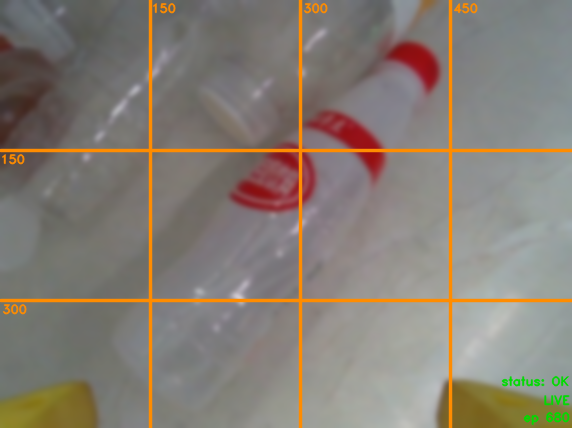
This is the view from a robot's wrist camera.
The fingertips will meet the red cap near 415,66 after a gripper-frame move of 7.4 cm to the right, 6.6 cm up and 14.8 cm forward.
